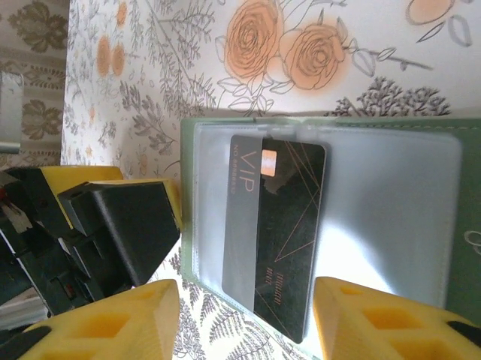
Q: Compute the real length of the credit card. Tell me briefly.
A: Approximately 9.0 cm.
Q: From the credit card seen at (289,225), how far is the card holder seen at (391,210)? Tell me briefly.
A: About 4.3 cm, straight-line.
